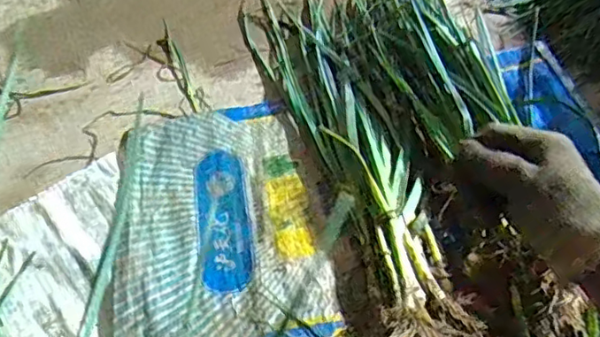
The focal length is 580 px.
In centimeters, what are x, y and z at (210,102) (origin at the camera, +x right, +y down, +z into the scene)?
(-19.3, -14.3, 125.6)

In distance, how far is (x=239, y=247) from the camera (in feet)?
3.158

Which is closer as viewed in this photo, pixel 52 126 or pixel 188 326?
pixel 188 326

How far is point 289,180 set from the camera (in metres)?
1.061

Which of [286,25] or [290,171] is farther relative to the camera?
[286,25]

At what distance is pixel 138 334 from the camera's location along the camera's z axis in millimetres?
866

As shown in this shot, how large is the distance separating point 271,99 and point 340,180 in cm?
31.3

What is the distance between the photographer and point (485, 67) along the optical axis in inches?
45.91

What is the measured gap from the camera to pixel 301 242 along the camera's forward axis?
960 mm

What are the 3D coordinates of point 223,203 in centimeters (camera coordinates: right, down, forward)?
(-13.6, 6.3, 103.4)

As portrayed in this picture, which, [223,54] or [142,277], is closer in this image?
[142,277]

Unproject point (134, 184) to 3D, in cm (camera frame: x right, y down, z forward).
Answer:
(-30.4, 2.9, 107.6)

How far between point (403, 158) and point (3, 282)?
707 millimetres

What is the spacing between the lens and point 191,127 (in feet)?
3.913

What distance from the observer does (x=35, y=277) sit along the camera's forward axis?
971 millimetres

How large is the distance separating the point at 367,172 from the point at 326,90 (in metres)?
0.279

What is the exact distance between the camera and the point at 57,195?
1102 mm

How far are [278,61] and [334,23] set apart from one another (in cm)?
19.5

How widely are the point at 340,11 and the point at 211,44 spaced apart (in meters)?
0.332

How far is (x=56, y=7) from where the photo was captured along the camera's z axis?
63.65 inches

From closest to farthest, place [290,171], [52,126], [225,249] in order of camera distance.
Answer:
[225,249] → [290,171] → [52,126]

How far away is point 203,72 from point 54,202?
0.448 metres

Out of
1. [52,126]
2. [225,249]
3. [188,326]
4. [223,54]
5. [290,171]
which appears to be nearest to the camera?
[188,326]
